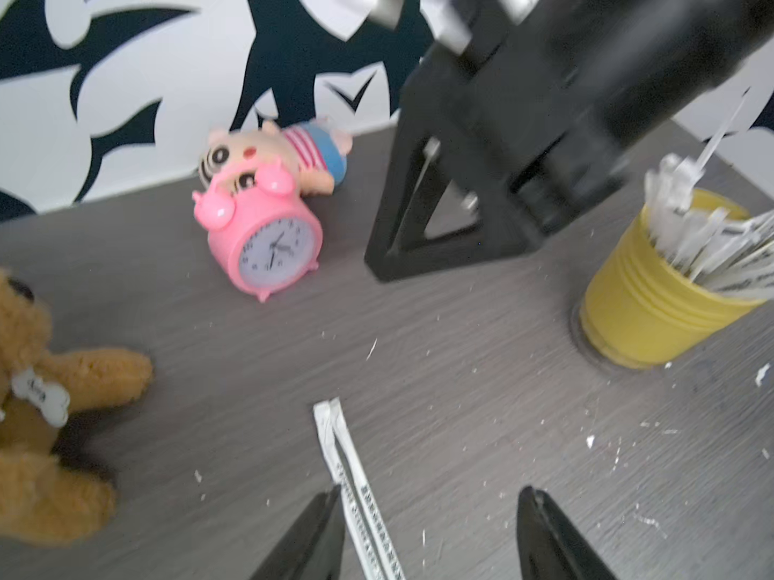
Input: Suppose someone stood far beyond both objects, looking straight back toward the camera. Which would be nearer to them, the brown teddy bear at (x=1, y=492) or the pink alarm clock?
Output: The pink alarm clock
Input: Which appears later when sweeping across the photo from left to right, the white tag at (x=30, y=387) or the pink alarm clock?
Output: The pink alarm clock
Input: In which direction, rightward or leftward from the camera, would a sideways sweep of the white tag at (x=30, y=387) bring it into contact with the pink alarm clock?
Output: Rightward
Input: If a point cloud filter discards everything nearer than a cutoff distance, which of the brown teddy bear or the pink alarm clock could survive while the other is cut?
Output: The pink alarm clock
Input: One statement says the brown teddy bear is right of the image centre; another says it is left. Which should be rejected, the second or the first?
Output: The first
